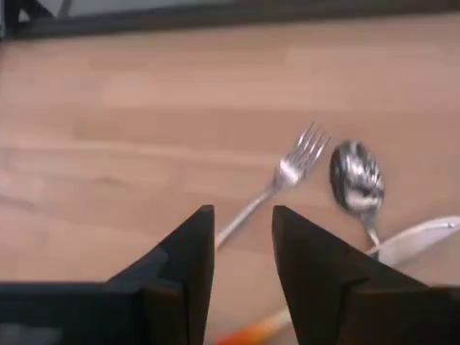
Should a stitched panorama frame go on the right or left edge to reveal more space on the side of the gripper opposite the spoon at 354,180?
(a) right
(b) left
b
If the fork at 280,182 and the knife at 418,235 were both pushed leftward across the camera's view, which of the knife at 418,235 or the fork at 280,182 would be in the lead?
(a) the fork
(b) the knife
a
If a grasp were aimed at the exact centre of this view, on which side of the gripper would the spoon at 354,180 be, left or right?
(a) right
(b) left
a
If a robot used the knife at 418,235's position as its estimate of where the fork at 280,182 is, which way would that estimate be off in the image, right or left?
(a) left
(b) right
b
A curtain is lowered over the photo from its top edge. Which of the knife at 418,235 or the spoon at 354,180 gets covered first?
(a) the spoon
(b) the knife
a
